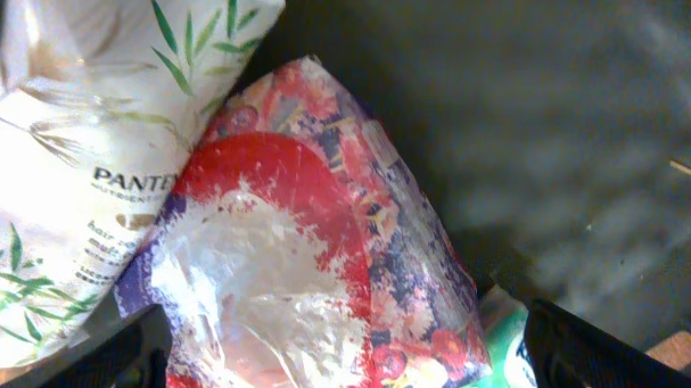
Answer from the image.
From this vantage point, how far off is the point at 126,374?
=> about 8.2 centimeters
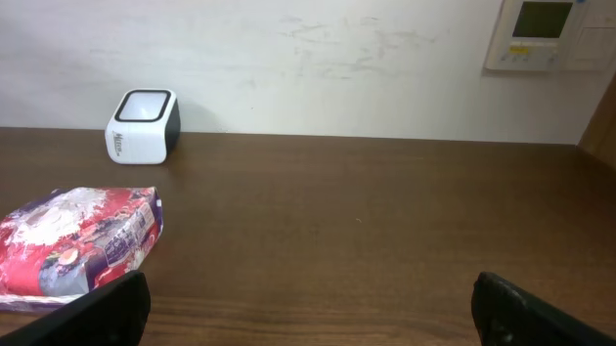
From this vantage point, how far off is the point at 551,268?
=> about 34.0 centimeters
